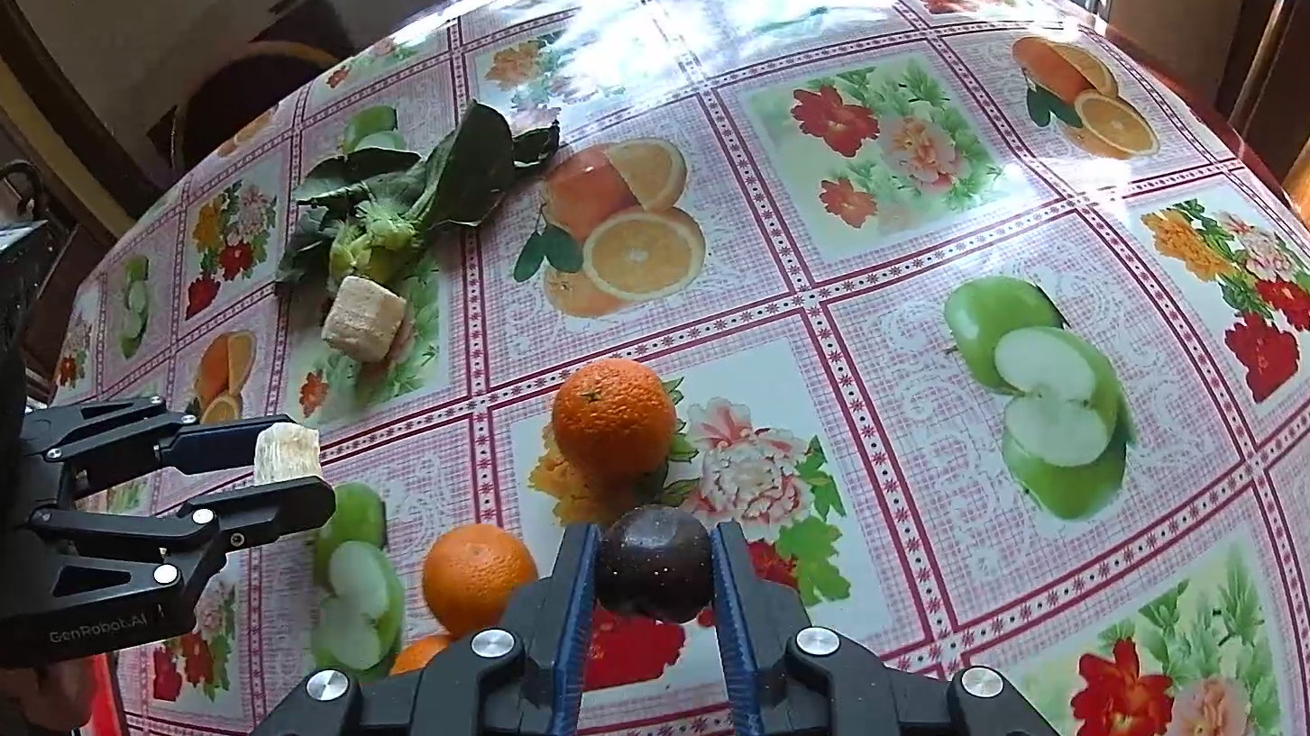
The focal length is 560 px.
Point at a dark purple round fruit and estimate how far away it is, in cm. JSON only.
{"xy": [654, 560], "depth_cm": 11.4}
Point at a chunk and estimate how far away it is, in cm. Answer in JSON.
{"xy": [286, 453], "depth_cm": 17.0}
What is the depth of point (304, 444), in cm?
17.9
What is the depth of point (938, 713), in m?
0.063
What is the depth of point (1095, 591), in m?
0.113
